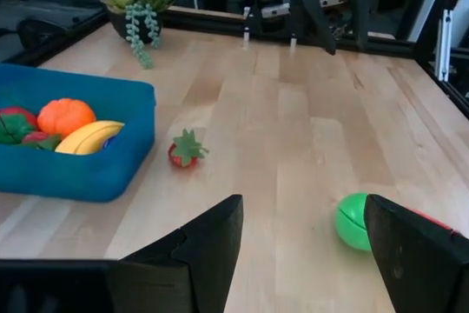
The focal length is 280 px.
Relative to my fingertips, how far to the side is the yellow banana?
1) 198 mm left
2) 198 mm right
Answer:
1
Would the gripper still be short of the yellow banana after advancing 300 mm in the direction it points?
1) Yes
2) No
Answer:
2
